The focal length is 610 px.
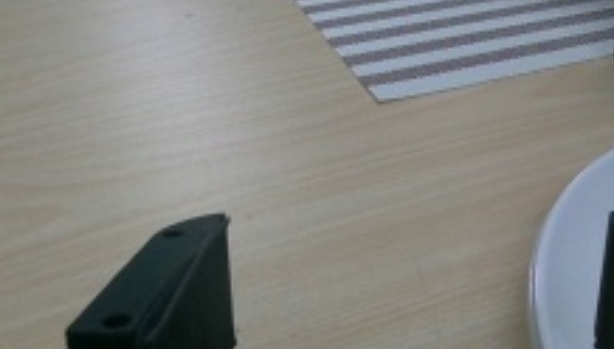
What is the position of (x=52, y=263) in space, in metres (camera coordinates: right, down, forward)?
(-0.082, 0.029, 0.206)

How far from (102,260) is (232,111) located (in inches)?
3.77

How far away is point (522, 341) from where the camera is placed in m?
0.166

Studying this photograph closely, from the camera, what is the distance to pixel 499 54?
0.303m

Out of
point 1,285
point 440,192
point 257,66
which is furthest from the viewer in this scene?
point 257,66

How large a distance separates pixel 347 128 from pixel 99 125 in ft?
0.348

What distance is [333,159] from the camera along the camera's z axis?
0.242m

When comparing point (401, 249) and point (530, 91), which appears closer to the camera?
point (401, 249)

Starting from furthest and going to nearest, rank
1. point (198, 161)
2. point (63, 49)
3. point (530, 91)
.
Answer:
point (63, 49)
point (530, 91)
point (198, 161)

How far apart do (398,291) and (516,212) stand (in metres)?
0.057

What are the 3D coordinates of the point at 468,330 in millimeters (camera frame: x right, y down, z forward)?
(47, 45, 170)

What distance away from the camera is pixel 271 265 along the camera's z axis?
0.198 metres

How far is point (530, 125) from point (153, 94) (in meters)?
0.169

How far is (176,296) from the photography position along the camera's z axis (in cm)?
7.9

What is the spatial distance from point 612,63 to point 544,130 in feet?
0.251

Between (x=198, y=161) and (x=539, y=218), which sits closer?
(x=539, y=218)

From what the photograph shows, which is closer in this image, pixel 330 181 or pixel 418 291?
pixel 418 291

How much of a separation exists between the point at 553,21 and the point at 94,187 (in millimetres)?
252

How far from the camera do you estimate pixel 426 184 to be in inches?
8.89

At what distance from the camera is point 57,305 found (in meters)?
0.191

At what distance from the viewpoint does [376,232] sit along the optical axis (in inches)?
8.12

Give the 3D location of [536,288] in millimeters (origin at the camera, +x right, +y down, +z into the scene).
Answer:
(60, 30, 152)

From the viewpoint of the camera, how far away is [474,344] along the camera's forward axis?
0.167 meters
